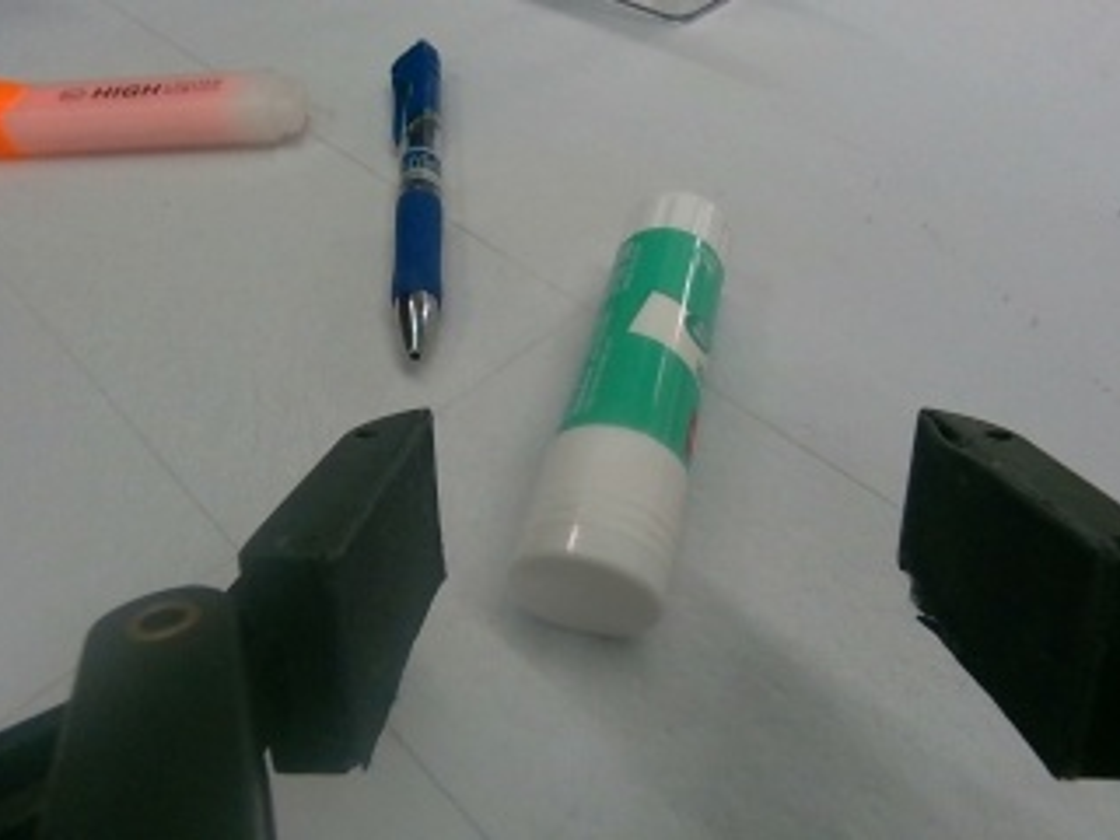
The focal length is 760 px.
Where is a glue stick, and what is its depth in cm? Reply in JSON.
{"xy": [593, 568], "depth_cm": 11.3}
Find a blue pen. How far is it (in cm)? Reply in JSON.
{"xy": [418, 68], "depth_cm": 23.8}
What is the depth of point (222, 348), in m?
0.17
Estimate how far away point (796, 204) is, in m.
0.21
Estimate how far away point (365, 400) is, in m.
0.16
